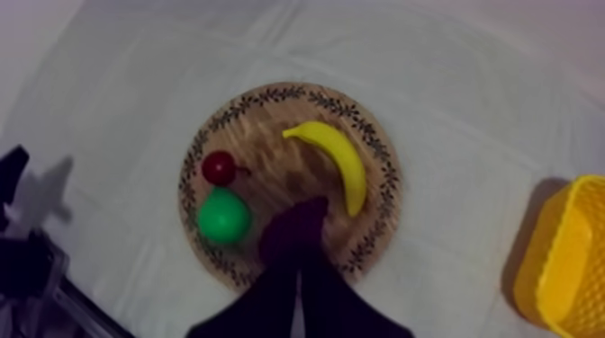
Give the depth of the board near 378,238 relative to the camera. Roughly is fine.
=> 43 cm or so.
From the camera, how far is point 561,314? Roughly is fine.
=> It's 40 cm away.
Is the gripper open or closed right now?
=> Closed or nearly closed
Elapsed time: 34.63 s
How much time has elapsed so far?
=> 34.63 s
Camera distance of the basket near 563,261? Roughly is fine.
=> Estimated at 42 cm.
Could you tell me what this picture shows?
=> A gripper is over a round wooden board with a leafy border that holds toy-like produce, with a yellow basket off to the right on a pale cloth.
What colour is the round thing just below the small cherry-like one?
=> It is green.
